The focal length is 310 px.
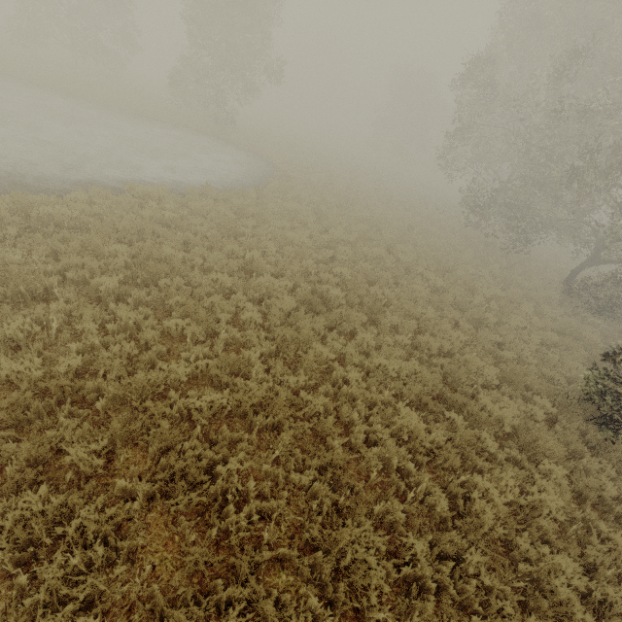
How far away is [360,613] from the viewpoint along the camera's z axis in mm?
3900

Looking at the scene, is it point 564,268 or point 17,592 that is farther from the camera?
point 564,268

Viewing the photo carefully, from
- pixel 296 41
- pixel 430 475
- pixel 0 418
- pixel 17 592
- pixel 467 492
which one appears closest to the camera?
pixel 17 592

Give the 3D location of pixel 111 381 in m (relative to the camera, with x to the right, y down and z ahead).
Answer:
(-3.20, 1.13, 4.98)

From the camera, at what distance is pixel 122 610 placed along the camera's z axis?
10.9 feet

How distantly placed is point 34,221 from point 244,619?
9.59 meters

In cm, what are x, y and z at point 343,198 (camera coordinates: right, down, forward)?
(214, -739, 2048)

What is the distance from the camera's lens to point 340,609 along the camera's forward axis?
12.2 ft

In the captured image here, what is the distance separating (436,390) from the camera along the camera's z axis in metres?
7.41

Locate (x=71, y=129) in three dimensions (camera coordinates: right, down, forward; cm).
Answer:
(-1243, -941, 1614)

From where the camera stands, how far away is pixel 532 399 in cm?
862

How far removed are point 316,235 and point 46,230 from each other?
9.04 metres

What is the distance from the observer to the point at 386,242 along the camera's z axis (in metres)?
15.2

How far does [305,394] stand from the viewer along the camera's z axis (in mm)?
5797

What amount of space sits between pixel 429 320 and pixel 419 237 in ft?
30.9

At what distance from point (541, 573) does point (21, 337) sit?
886 cm

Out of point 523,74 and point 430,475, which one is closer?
point 430,475

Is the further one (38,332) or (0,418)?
(38,332)

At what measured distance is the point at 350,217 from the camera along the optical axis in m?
16.6

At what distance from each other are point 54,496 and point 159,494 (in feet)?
3.85

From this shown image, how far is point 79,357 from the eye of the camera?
516 centimetres

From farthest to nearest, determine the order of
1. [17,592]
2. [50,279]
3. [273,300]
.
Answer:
[273,300]
[50,279]
[17,592]
